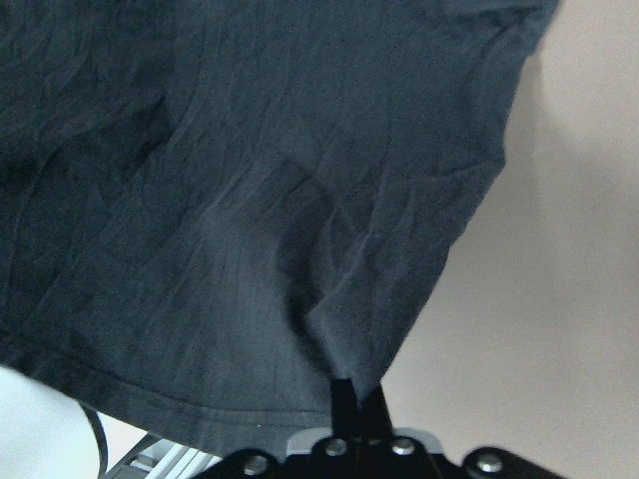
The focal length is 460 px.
(1) How far into the scene is the surface at [479, 457], counting from the camera in cm? Digits only.
Solution: 10.2
(2) i need the depth for the surface at [465, 424]
(Unit: cm) Digits only.
Solution: 35.5
(3) How much further away from here is the surface at [513, 331] than the surface at [244, 457] in cm? Digits only.
Solution: 22.1
(4) quick q: the surface at [297, 132] farther from cam than the surface at [403, 369]? (yes/no)
Solution: no
(5) Estimate how far from the lens the surface at [462, 76] is. (Unit: cm) Digits only.
Solution: 28.6
(6) Find the real distance, not the image one, between the surface at [465, 424] and the surface at [297, 132]. (Unit: cm) Digits only.
Solution: 25.3
